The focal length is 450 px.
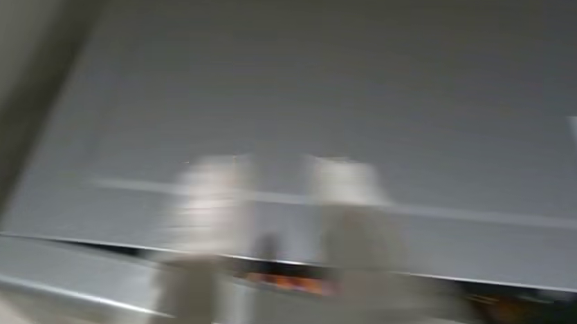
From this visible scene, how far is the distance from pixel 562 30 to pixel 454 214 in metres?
0.217

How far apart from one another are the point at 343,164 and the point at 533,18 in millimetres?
231

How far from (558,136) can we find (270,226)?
19.8 cm

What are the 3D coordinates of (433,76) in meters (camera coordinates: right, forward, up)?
(0.100, 0.337, 0.059)

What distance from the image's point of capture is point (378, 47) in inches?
13.90

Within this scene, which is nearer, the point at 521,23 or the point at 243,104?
the point at 243,104

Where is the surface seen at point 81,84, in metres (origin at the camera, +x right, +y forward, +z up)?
(-0.142, 0.299, 0.053)

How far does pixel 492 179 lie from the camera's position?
0.282m

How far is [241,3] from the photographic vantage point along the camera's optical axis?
374 mm

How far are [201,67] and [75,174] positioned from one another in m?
0.119

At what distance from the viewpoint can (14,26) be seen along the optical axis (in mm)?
317

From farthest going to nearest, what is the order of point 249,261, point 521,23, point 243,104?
point 521,23 → point 243,104 → point 249,261

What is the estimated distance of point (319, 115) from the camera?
0.302 m

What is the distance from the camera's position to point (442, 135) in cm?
30.1

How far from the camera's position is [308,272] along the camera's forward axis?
0.764 feet

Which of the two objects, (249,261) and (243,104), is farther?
(243,104)

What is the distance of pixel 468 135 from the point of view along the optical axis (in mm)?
303

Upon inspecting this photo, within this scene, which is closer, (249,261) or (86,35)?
(249,261)

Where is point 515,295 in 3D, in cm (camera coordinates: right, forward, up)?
(11.6, 24.4, -6.9)

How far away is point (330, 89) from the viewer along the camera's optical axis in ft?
1.043

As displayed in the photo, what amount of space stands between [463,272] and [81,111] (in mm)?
246

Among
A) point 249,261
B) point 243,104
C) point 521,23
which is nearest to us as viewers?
point 249,261

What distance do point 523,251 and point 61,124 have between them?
0.916ft
